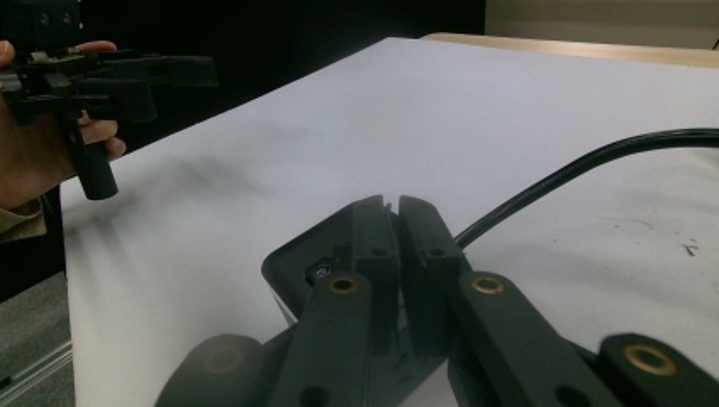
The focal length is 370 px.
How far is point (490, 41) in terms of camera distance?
546 mm

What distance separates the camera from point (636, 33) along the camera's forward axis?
3.833 ft

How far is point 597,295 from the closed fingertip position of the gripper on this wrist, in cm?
12.3

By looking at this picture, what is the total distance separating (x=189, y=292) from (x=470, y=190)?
0.195 metres

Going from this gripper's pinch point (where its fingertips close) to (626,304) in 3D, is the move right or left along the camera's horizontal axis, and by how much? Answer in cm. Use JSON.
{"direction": "right", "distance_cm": 11.1}

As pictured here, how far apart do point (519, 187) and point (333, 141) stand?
17.5 centimetres

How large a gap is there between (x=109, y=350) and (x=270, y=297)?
0.097 meters

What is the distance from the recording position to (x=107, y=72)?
10.65 inches

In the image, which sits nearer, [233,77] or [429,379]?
[429,379]

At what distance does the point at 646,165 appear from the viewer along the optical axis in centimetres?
23.0

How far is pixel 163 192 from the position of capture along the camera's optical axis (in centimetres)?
34.6

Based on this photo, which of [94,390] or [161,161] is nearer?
[94,390]

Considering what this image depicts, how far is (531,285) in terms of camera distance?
0.597 ft

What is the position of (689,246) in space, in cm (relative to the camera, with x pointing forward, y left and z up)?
(17.9, -16.2, -2.1)

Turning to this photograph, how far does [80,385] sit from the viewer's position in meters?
0.196

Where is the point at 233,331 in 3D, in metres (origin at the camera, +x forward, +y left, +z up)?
(0.201, 0.069, -0.070)

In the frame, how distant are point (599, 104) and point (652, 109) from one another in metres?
0.035

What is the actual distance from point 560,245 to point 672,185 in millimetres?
81

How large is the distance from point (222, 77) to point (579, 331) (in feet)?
2.606

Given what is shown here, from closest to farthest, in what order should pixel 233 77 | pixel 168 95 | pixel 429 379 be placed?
1. pixel 429 379
2. pixel 168 95
3. pixel 233 77

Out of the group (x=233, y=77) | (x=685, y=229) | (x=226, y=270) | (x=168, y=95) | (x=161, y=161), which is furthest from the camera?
(x=233, y=77)

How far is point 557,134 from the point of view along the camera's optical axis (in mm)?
277

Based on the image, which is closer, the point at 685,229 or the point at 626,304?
the point at 626,304

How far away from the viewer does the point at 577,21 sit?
126.2 cm

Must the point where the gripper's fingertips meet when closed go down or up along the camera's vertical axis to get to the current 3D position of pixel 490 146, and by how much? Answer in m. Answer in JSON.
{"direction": "up", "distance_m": 0.050}

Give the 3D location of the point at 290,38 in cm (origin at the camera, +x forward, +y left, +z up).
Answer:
(83.3, 15.4, 37.4)

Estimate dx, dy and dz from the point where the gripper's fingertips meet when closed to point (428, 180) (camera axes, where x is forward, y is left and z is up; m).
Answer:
(0.157, -0.042, 0.023)
